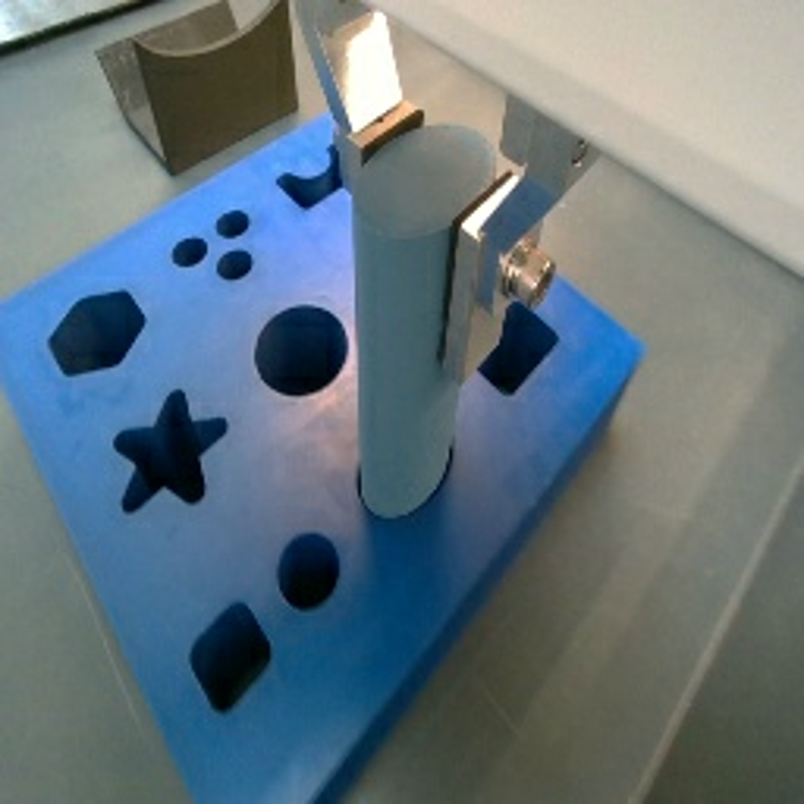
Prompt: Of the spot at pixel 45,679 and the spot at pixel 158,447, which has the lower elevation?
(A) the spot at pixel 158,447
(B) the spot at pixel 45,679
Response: (B)

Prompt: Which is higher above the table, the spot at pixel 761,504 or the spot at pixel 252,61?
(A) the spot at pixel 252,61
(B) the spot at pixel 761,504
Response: (A)

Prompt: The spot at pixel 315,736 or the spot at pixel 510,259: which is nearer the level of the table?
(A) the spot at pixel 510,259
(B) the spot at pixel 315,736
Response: (B)

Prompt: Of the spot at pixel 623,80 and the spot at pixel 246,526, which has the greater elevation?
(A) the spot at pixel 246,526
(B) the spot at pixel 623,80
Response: (B)

